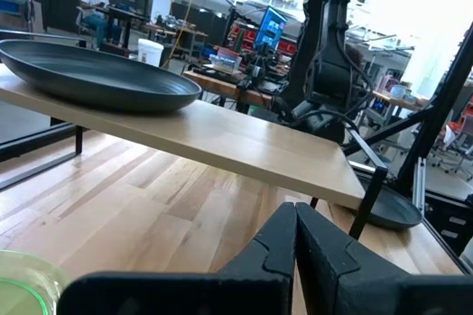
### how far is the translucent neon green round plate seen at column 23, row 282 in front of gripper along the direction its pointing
10.7 centimeters

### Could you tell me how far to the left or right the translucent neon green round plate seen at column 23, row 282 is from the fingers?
Left: 23.0 centimeters

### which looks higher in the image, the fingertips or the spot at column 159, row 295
The fingertips

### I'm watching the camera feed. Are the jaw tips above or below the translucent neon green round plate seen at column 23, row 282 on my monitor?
Above

